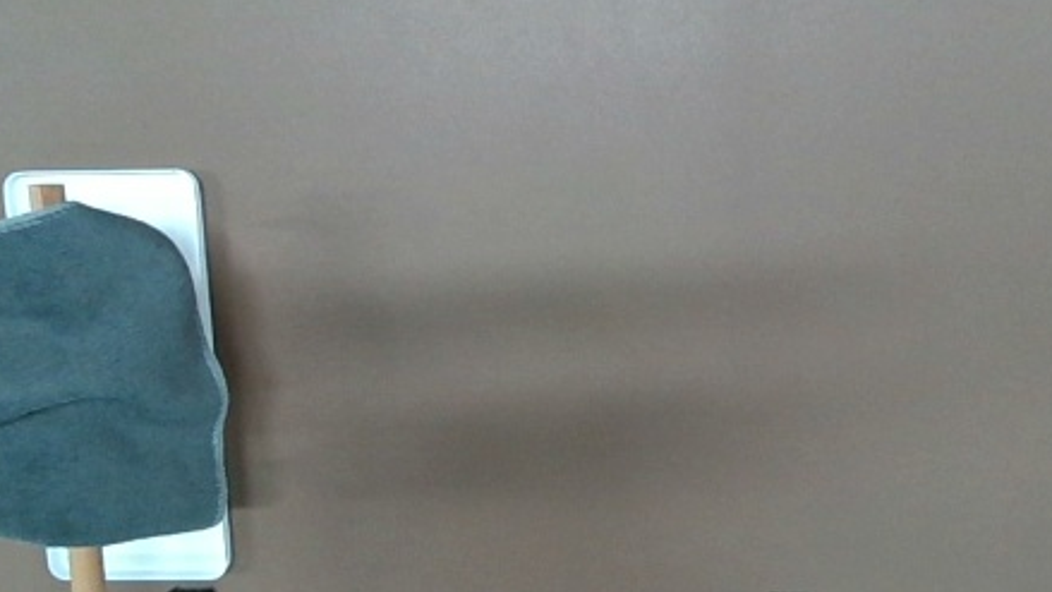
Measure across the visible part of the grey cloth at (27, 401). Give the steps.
Actual size ≈ 14.1 cm
Edges: (27, 216), (27, 540)
Size in the image = 540 − 216 = 324 px
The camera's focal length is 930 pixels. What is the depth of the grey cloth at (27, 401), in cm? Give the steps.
Distance from the camera = focal length × actual size ÷ size in the image = 930 × 14.1 ÷ 324 = 40.5 cm
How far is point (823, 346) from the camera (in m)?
0.523
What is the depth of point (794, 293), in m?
0.517
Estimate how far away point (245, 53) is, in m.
0.497
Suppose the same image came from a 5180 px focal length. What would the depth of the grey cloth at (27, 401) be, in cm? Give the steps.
Distance from the camera = focal length × actual size ÷ size in the image = 5180 × 14.1 ÷ 324 = 225.4 cm
